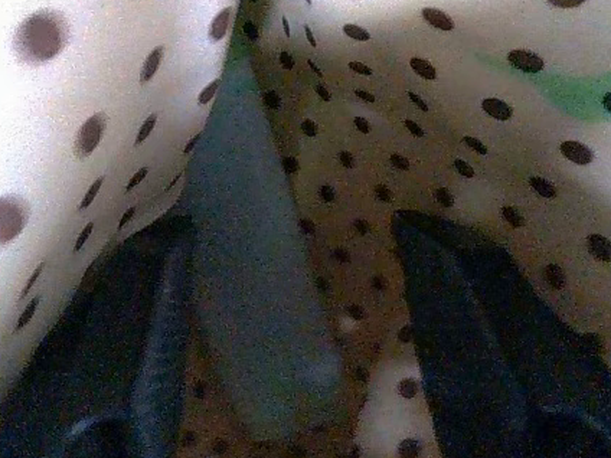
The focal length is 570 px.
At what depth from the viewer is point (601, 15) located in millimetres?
62

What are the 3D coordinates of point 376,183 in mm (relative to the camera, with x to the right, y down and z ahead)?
(13, -9, 107)

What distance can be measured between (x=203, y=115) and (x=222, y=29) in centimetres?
1.8

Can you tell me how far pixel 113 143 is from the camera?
6.4cm

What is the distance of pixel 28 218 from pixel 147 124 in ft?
0.065

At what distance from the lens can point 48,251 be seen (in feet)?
0.205

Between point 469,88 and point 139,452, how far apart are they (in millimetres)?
60

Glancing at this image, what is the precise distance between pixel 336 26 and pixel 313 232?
0.045 m

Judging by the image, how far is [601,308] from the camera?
83 mm

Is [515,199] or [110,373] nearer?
[110,373]

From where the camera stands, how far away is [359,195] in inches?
4.28

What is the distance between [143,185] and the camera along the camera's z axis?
0.080 m

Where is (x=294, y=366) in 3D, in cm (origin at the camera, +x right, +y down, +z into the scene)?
(-0.2, 2.6, 11.0)

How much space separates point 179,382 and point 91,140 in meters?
0.038

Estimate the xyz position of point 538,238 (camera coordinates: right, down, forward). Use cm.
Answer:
(3.5, 0.1, 8.7)

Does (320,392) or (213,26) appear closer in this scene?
(213,26)

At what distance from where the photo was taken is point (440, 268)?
8.2cm

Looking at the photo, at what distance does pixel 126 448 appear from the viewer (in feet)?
0.198

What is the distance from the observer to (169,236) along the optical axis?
85 millimetres

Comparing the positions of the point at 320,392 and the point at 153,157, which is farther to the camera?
the point at 320,392
